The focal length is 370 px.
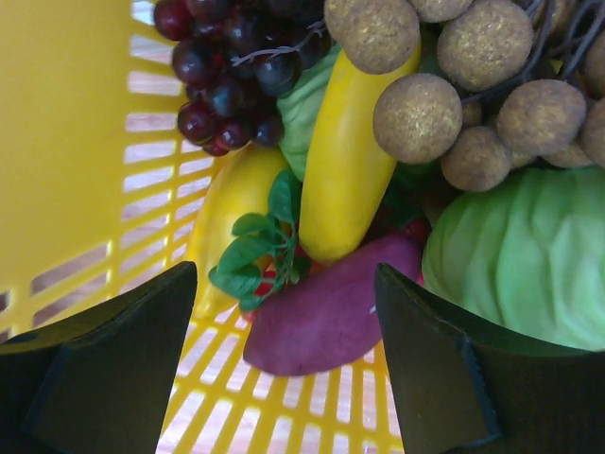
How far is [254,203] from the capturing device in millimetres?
209

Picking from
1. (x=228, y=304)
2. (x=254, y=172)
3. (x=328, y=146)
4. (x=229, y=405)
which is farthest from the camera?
(x=228, y=304)

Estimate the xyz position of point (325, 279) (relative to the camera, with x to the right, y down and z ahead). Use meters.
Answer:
(0.013, 0.027, 0.178)

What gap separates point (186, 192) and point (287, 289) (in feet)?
0.302

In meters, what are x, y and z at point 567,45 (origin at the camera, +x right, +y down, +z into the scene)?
(0.080, -0.054, 0.109)

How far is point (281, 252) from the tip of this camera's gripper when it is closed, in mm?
59

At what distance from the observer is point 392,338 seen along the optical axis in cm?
12.2

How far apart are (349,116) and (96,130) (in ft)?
0.333

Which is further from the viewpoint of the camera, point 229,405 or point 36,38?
point 229,405

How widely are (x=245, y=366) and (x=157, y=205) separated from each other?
10.4 centimetres

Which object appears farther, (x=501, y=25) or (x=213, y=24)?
(x=213, y=24)

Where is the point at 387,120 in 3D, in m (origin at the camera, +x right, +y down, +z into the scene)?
(0.028, -0.033, 0.116)

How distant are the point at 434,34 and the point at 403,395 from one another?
0.121 m

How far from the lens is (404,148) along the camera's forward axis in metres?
0.116

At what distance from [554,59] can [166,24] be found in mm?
150

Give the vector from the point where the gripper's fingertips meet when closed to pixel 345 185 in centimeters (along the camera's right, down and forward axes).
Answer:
(2.5, -3.6, 0.3)

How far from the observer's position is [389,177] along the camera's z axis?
160 millimetres

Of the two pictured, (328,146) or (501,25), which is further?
(328,146)

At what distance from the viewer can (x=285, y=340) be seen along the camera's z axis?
0.180m

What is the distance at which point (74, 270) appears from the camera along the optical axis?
0.155 m

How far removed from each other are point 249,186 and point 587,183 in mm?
155

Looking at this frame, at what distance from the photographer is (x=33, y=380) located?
0.059 meters

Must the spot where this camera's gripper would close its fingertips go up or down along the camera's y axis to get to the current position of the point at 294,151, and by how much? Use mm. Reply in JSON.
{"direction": "up", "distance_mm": 57}

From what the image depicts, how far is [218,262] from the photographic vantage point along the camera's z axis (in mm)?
208

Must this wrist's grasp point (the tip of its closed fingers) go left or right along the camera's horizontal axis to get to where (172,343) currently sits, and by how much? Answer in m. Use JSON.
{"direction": "left", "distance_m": 0.036}

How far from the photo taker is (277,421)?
0.603 feet

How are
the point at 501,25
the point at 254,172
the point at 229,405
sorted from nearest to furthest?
the point at 501,25 → the point at 229,405 → the point at 254,172
